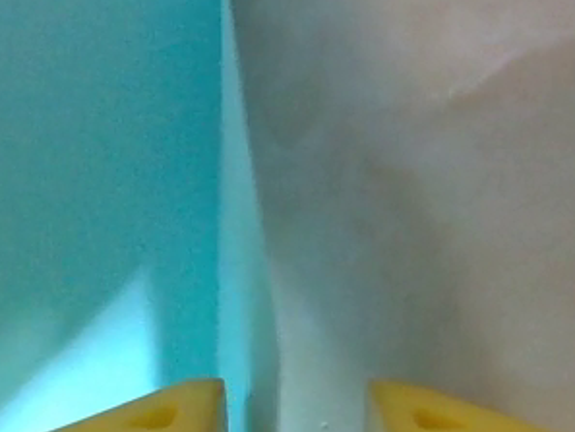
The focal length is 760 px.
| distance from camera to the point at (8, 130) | 12.6 cm |
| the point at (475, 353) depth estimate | 9.5 cm |
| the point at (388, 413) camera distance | 8.3 cm |
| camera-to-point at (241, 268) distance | 12.2 cm |
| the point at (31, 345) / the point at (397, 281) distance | 6.4 cm |
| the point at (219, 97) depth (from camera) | 12.9 cm |
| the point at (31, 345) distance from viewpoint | 13.0 cm |
